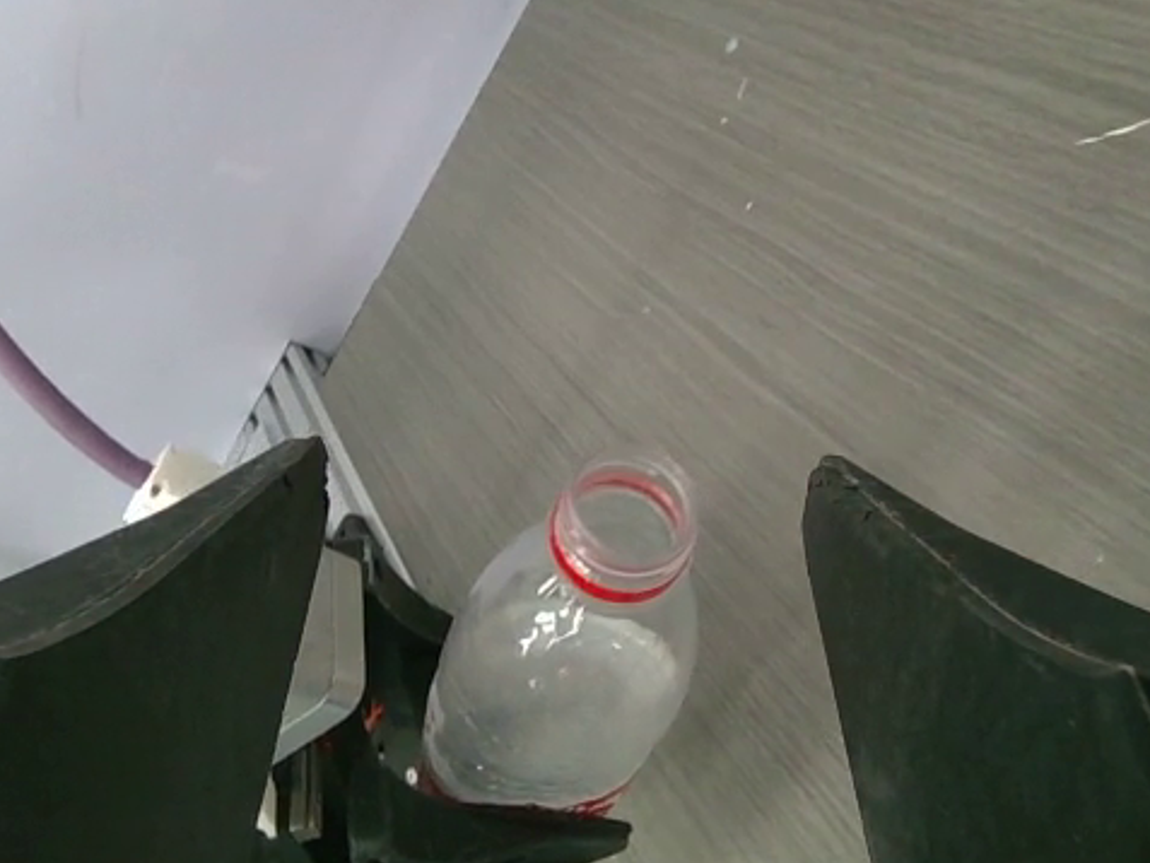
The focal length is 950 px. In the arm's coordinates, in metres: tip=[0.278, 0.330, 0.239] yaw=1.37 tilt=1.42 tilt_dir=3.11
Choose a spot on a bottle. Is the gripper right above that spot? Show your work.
Bottle: at (570, 647)
Going straight down, the gripper lands at: (1090, 646)
Offset right in the image ≈ -0.067 m
Offset up in the image ≈ -0.012 m
Image right, in the arm's axes = (cos(yaw), sin(yaw)) = (cos(1.37), sin(1.37)) = (0.199, 0.980)
Image up, in the arm's axes = (-sin(yaw), cos(yaw)) = (-0.980, 0.199)
Move = offset right × image right + offset up × image up = -0.067 × (0.199, 0.980) + (-0.012) × (-0.980, 0.199) = (-0.002, -0.068) m
Goal = tip + move = (0.278, 0.330) + (-0.002, -0.068) = (0.276, 0.262) m
Distance to move = √((-0.002)² + (-0.068)²) = 0.068 m
Lined up (within 0.02 m)? 0.068 ≥ 0.02, so no
